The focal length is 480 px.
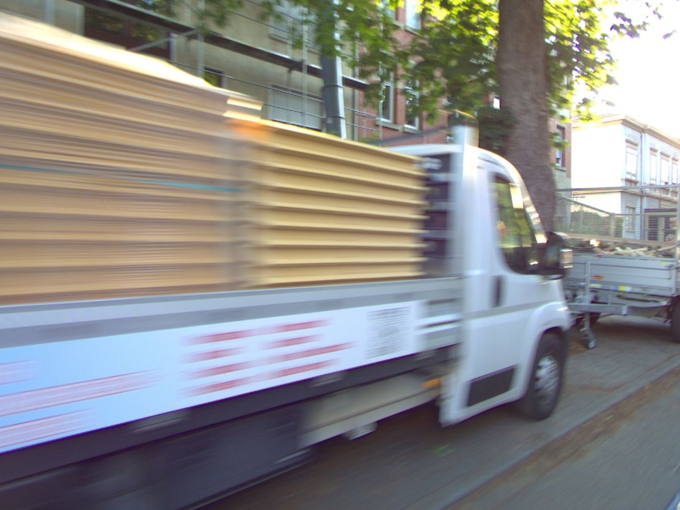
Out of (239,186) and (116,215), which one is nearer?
(116,215)

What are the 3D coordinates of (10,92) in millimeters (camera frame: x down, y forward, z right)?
(-471, 1383, -988)

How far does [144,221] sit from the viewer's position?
1751 millimetres

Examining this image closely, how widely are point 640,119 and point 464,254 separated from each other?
38.0m

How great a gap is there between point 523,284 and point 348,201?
190 cm

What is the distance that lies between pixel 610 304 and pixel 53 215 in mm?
7441

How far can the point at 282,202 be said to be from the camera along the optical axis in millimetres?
1989

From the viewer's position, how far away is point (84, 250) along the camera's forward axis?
159 centimetres

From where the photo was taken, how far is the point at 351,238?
241cm

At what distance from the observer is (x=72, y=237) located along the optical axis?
1510 mm

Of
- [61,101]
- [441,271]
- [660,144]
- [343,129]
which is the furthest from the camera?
[660,144]

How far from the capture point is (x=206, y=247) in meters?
1.93

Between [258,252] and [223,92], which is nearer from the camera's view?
[223,92]

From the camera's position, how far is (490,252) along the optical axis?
10.7 feet

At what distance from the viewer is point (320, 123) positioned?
7.07 ft

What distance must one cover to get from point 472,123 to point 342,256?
1.35 metres

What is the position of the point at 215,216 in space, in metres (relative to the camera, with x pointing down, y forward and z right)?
(-0.15, 1.94, -0.52)

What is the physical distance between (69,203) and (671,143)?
4713cm

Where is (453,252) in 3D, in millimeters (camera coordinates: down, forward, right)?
(-17, 3075, 731)

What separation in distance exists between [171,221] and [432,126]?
1.96 m

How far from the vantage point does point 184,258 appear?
1.75 meters

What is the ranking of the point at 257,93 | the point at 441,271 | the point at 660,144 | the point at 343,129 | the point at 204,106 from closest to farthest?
the point at 204,106 → the point at 257,93 → the point at 343,129 → the point at 441,271 → the point at 660,144

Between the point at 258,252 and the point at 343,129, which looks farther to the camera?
the point at 343,129
